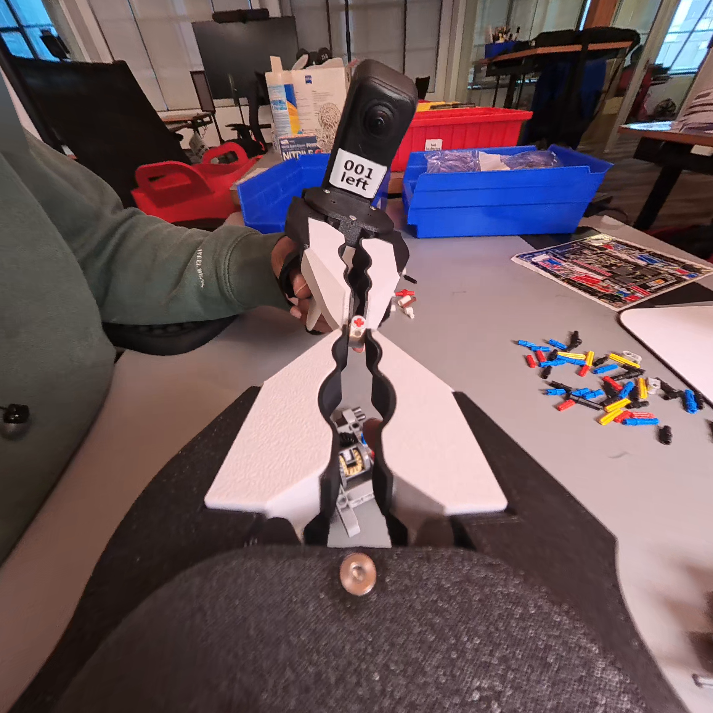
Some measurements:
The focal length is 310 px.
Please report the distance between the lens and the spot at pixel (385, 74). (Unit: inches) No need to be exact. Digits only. 8
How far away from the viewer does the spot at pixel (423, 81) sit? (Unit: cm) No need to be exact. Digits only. 386
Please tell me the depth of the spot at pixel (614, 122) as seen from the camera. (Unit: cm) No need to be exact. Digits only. 455
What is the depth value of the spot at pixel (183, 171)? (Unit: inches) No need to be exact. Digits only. 31
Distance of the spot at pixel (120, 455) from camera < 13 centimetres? Nope.
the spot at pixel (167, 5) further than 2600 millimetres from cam Yep.
